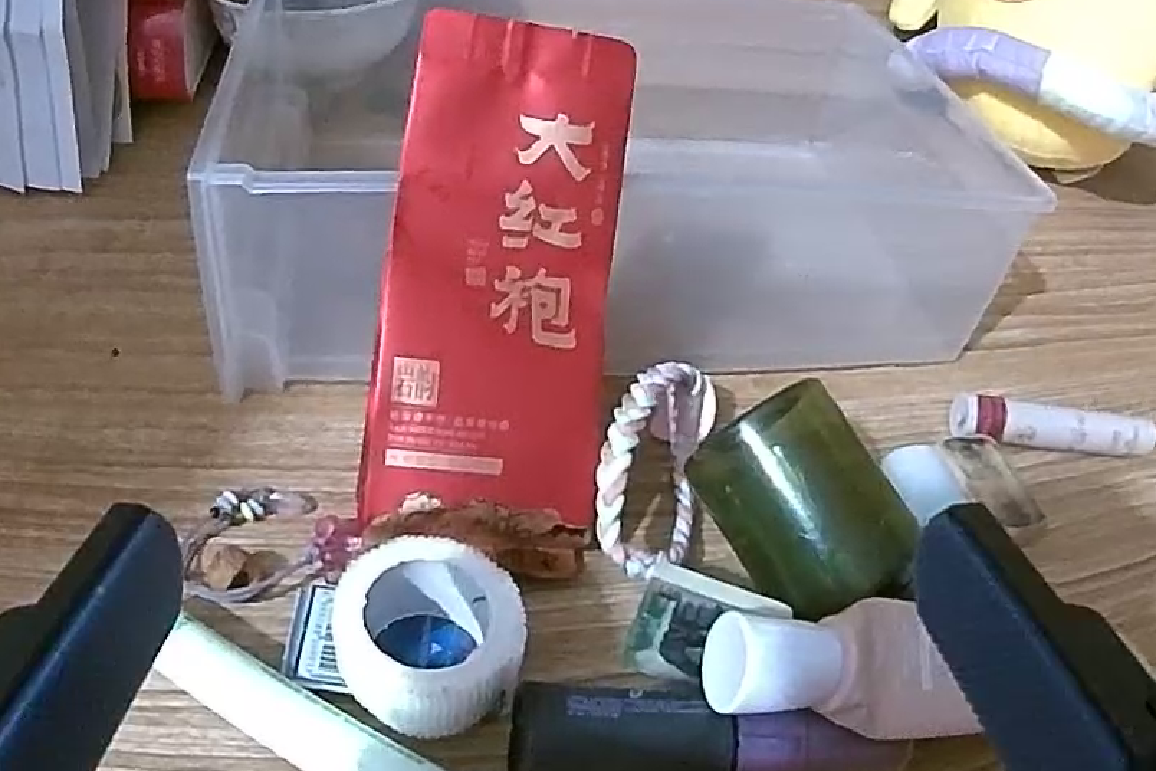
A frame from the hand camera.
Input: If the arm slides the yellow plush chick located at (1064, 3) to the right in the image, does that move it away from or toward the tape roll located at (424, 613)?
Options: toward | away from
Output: away from
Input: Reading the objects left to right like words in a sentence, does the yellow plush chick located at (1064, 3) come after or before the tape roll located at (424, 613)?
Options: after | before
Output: after
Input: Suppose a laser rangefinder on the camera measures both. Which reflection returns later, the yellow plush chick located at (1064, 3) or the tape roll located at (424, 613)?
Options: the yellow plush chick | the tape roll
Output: the yellow plush chick
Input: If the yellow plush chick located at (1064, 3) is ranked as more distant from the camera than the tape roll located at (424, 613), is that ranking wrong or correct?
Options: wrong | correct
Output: correct
